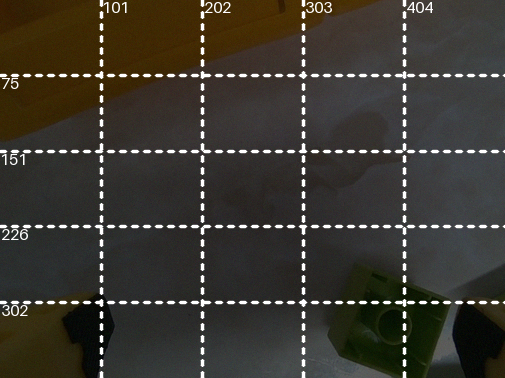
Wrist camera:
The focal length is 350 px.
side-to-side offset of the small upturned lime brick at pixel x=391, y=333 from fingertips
right by 4.0 centimeters

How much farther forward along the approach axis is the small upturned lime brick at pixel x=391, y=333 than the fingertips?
2.1 centimeters

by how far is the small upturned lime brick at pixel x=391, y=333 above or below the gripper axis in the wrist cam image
down by 3.3 centimeters

